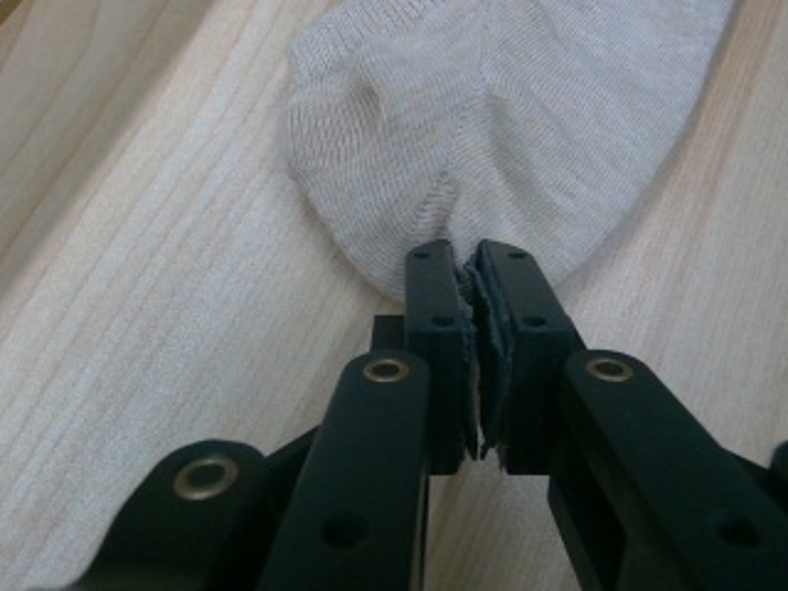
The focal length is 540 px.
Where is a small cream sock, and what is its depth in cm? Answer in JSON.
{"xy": [488, 114], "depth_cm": 10.9}
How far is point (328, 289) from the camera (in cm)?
11.2
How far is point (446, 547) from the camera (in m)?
0.10
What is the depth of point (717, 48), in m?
0.14
